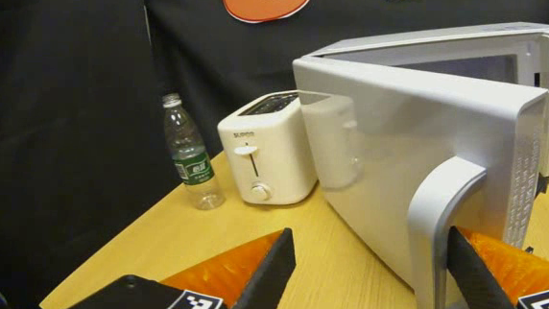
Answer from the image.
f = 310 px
Q1. Is distance camera to the half-open microwave door seen at column 418, row 153 smaller than 30 cm? (yes/no)
A1. Yes

Q2. is the toaster seen at column 265, row 148 behind point column 467, row 152 depth-wise
(yes/no)
A2. Yes

Q3. Please report the distance between the lens and the door handle seen at column 438, row 229. Measure in centimetres. A rough figure will do.
A3. 12 cm

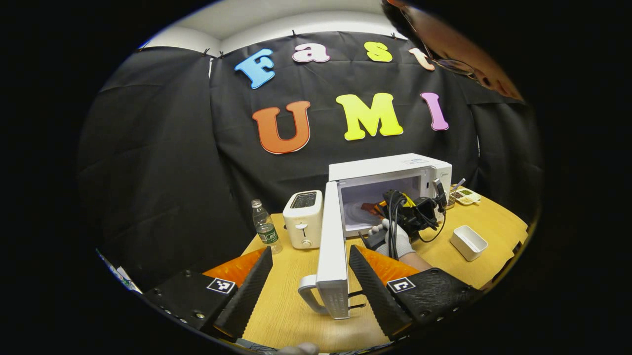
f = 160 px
Q4. Is distance camera to the white toaster seen at column 303, row 218 smaller than 30 cm? (yes/no)
A4. No

Q5. is the white microwave seen at column 390, row 170 behind point column 356, row 265 depth-wise
(yes/no)
A5. Yes

Q6. Please report the distance between the lens and point column 191, row 222. Measure in centimetres. A rough figure will do.
A6. 55 cm

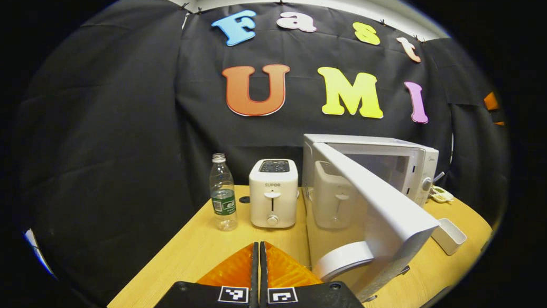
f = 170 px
Q7. Is distance camera to the microwave door seen at column 377, row 205 smaller than 6 cm? (yes/no)
A7. No

Q8. is point column 148, row 133 behind point column 277, row 268 depth-wise
(yes/no)
A8. Yes

Q9. Please report the distance between the lens and point column 269, row 275. Measure in centimetres. A rough figure will do.
A9. 7 cm

